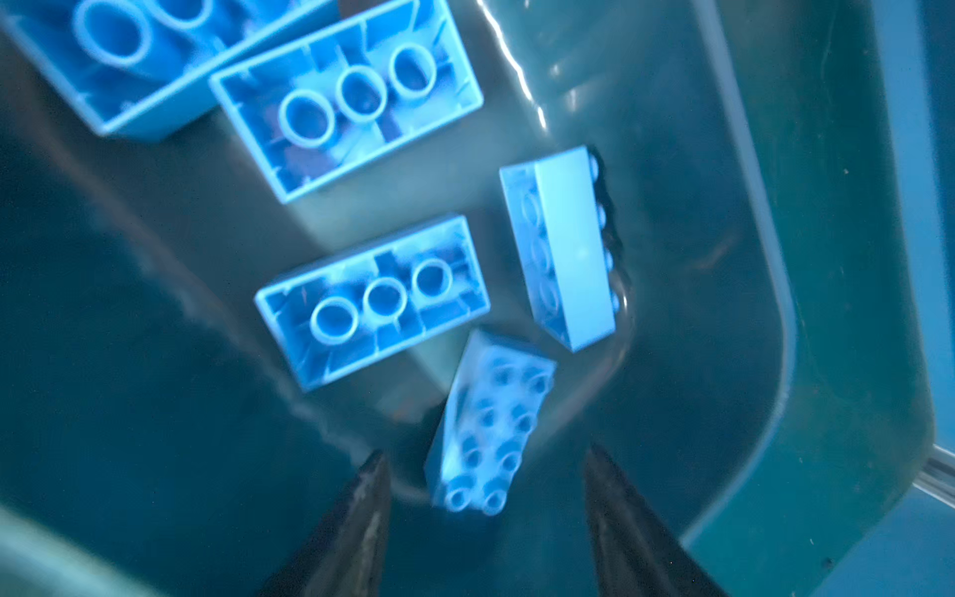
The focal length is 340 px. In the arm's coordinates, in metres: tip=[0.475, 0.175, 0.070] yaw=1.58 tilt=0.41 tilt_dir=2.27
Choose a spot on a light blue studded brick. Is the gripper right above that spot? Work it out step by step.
Light blue studded brick: pixel (491, 423)
Where the gripper would land: (446, 393)
Error right in the image ~ 0.015 m
Error up in the image ~ -0.009 m
Image right, in the arm's axes = (cos(yaw), sin(yaw)) = (cos(1.58), sin(1.58)) = (-0.009, 1.000)
Image up, in the arm's axes = (-sin(yaw), cos(yaw)) = (-1.000, -0.009)
Move = error right * image right + error up * image up = 0.015 * (-0.009, 1.000) + (-0.009) * (-1.000, -0.009) = (0.009, 0.015) m
Goal = tip + move = (0.475, 0.175) + (0.009, 0.015) = (0.484, 0.190) m
Length of the move = sqrt(0.009**2 + 0.015**2) = 0.017 m
Lined up (within 0.02 m)? 0.017 < 0.02, so yes
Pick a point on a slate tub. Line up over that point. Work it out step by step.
Slate tub: pixel (775, 309)
Where the gripper would land: (446, 393)
Error right in the image ~ 0.095 m
Error up in the image ~ 0.036 m
Image right, in the arm's axes = (cos(yaw), sin(yaw)) = (cos(1.58), sin(1.58)) = (-0.009, 1.000)
Image up, in the arm's axes = (-sin(yaw), cos(yaw)) = (-1.000, -0.009)
Move = error right * image right + error up * image up = 0.095 * (-0.009, 1.000) + 0.036 * (-1.000, -0.009) = (-0.037, 0.095) m
Goal = tip + move = (0.475, 0.175) + (-0.037, 0.095) = (0.438, 0.270) m
Length of the move = sqrt((-0.037)**2 + 0.095**2) = 0.102 m
Lined up already (within 0.02 m)? 0.102 >= 0.02, so no
